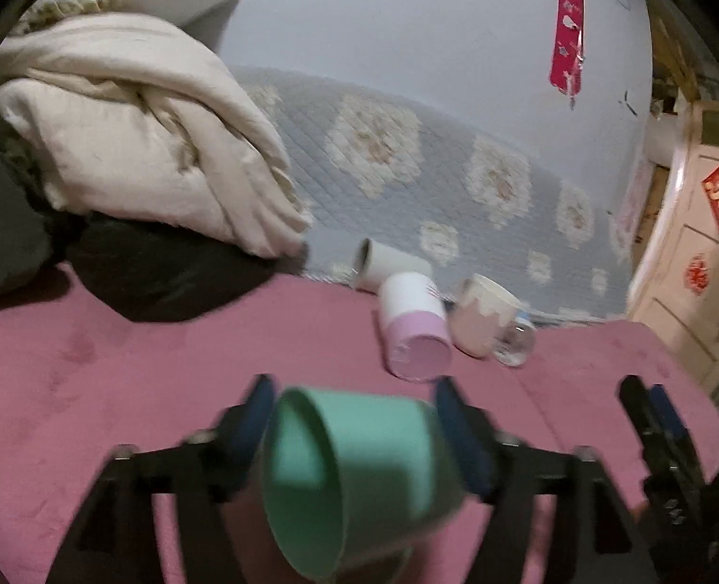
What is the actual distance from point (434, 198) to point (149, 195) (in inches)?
19.48

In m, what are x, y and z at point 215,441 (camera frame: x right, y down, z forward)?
(-0.041, 0.042, 0.068)

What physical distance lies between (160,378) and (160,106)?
259mm

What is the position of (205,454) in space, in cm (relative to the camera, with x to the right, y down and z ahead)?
(-4.3, 4.5, 6.4)

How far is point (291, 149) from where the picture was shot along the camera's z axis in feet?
1.58

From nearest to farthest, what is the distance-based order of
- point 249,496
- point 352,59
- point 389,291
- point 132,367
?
point 249,496
point 132,367
point 389,291
point 352,59

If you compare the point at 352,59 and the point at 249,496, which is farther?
the point at 352,59

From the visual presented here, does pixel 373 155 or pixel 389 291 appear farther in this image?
pixel 373 155

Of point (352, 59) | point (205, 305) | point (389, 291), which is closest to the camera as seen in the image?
point (205, 305)

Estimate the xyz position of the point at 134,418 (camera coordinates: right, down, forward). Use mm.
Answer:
(-149, 82, 136)

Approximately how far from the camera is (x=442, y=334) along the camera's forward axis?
0.26 metres

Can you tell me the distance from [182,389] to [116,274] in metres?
0.13

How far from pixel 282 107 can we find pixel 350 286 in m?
0.36

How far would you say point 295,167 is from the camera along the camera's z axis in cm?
49.3

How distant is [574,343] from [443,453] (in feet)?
2.00

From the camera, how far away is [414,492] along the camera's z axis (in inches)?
3.09

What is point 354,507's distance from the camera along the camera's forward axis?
68 millimetres

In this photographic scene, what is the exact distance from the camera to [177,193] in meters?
0.21

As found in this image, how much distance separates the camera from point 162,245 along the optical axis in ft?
0.72

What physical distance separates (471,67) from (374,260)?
1.874ft

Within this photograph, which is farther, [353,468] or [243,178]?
[243,178]

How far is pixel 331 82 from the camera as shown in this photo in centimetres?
46.5

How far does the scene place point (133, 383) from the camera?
0.16m
